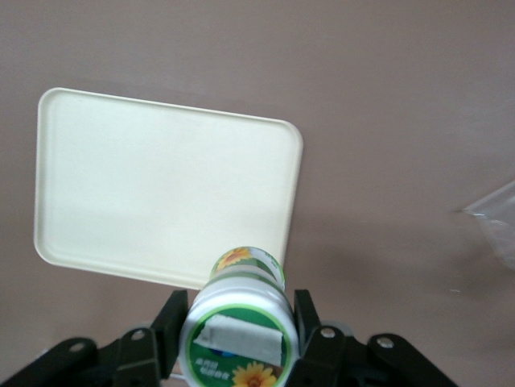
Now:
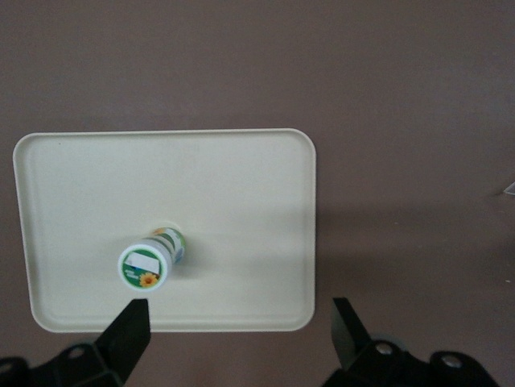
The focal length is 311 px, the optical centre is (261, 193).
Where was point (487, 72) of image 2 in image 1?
[469, 99]
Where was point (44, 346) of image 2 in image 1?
[41, 275]
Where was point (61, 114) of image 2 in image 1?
[85, 75]
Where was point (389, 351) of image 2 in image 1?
on the gripper
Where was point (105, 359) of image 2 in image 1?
on the gripper
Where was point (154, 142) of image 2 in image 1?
[162, 113]
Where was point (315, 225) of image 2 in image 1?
[291, 210]
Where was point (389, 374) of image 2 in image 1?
on the gripper
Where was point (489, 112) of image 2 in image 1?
[465, 136]
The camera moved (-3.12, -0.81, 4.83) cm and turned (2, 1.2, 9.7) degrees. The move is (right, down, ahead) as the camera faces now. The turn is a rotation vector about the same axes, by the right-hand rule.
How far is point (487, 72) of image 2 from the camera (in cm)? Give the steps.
Match in image 1: (469, 99)
Lens distortion: small
Corrected for the turn = (469, 99) rotated by (-2, -1.2, -9.7) degrees = (440, 80)
Disparity in x = 440 - 487 = -47 px
Pixels from centre = 440 - 261 = 179 px
Depth = (focal length * move right - pixels from centre * move ahead) / disparity = (311 * (-3.12) - 179 * 4.83) / (-47) = (-970.32 - 864.57) / (-47) = -1834.89 / (-47) = 39.0 cm
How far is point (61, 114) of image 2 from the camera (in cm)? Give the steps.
Match in image 1: (85, 75)
Lens distortion: small
Corrected for the turn = (85, 75) rotated by (-2, -1.2, -9.7) degrees = (62, 118)
Disparity in y = 118 - 114 = 4 px, too small to triangulate
Depth by eye ≈ 39.3 cm
